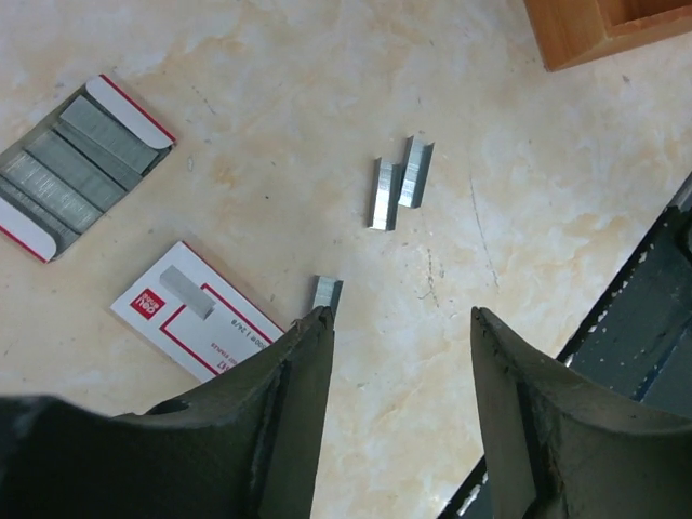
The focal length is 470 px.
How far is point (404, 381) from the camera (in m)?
0.25
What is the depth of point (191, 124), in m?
0.21
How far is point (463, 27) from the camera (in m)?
0.27
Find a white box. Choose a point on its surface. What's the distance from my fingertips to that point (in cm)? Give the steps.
Where the fingertips would meet: at (401, 320), depth ≈ 14.9 cm
White box: at (210, 343), depth ≈ 20.3 cm
Forward = object depth - fingertip depth = 20.3 - 14.9 = 5.4 cm
Right of the fingertips ≈ -8.3 cm
Down from the fingertips ≈ 1.7 cm
Distance = √(forward² + right² + down²) = √(5.4² + (-8.3)² + 1.7²) = 10.0 cm
